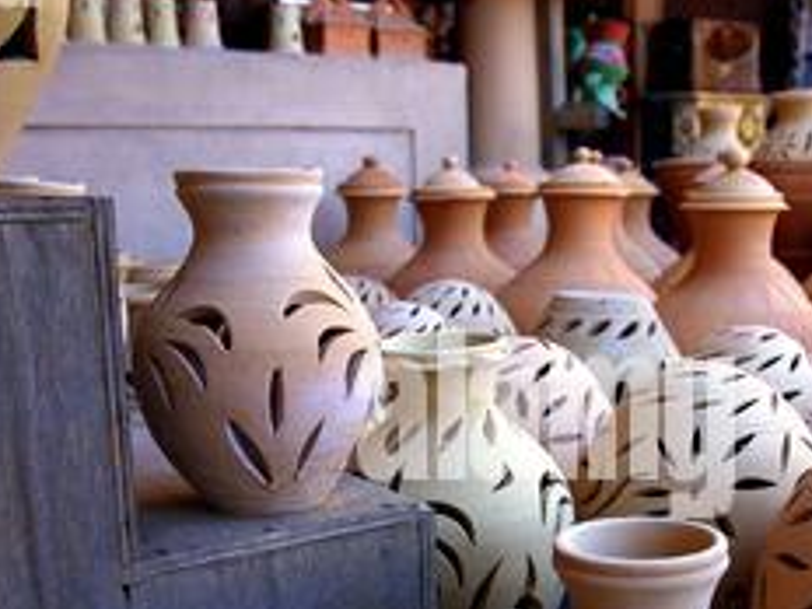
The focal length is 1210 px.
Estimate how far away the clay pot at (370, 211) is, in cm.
365.0
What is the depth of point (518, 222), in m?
3.79
